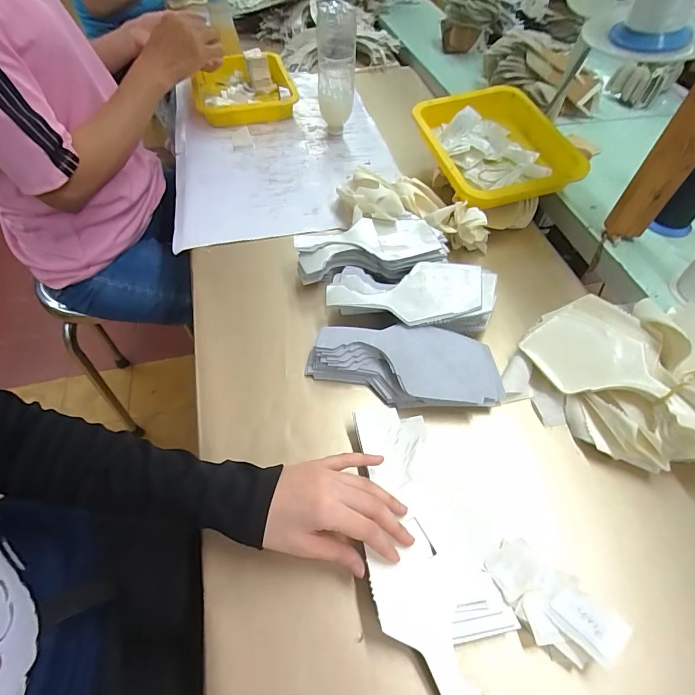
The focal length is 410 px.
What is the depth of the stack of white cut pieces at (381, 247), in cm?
55.6
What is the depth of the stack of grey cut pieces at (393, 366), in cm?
45.9
